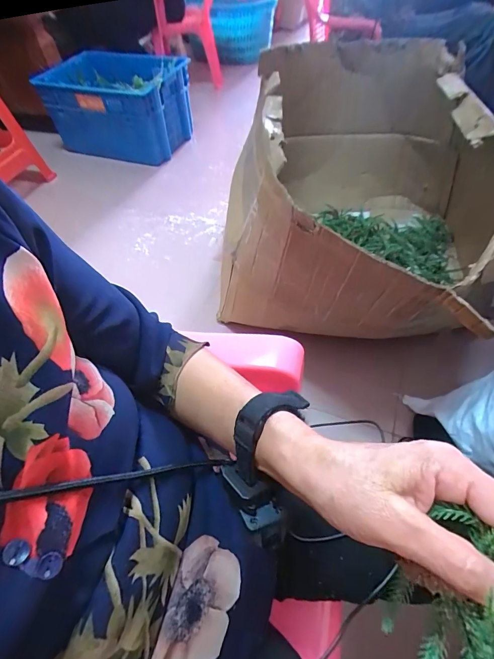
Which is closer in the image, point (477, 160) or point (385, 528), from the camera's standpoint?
point (385, 528)

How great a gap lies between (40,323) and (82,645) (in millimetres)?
179

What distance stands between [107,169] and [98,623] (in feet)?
5.65

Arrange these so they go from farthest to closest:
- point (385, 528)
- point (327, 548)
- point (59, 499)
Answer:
1. point (327, 548)
2. point (59, 499)
3. point (385, 528)

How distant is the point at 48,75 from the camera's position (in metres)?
1.34

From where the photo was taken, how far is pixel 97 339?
27.5 centimetres

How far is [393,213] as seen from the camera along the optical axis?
130.0 cm

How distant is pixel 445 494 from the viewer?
185 millimetres

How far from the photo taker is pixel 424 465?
186 millimetres

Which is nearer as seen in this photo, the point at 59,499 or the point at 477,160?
the point at 59,499

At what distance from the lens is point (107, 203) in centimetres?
140.5

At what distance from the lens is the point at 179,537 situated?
263 mm

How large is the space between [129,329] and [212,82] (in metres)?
2.24

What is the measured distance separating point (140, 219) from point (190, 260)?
28.0cm

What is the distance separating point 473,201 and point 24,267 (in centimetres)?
148.1

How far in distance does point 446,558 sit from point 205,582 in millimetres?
179

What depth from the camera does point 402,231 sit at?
122.7 centimetres

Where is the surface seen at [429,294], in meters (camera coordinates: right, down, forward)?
(0.283, -0.055, 0.548)

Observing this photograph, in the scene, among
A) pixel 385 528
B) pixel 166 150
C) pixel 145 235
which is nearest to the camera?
pixel 385 528

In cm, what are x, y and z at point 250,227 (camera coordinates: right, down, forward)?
(0.7, -21.4, 74.3)

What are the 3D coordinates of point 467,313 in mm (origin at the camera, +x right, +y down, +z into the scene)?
(319, -24, 511)

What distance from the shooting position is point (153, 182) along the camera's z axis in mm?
1534

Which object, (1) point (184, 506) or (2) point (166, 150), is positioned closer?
(1) point (184, 506)
